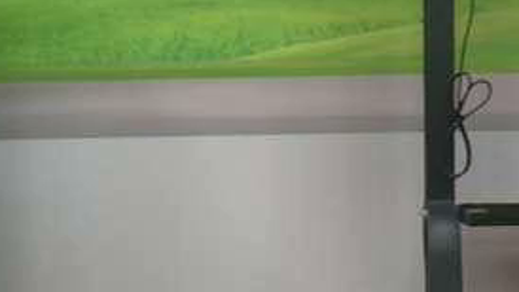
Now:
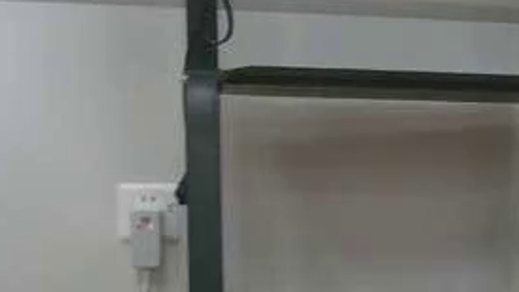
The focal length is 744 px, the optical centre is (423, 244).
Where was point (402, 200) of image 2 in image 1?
out of view
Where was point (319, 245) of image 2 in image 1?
out of view
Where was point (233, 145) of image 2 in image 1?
[464, 263]
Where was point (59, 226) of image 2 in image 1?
out of view
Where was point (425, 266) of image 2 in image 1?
out of view
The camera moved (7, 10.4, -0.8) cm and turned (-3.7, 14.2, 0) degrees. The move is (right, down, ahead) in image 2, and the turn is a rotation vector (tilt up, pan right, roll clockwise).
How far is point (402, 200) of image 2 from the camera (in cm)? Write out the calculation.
Match in image 1: out of view, so can't triangulate
Depth ≈ 118.6 cm
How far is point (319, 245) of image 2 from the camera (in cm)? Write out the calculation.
Match in image 1: out of view, so can't triangulate
Depth ≈ 116.5 cm
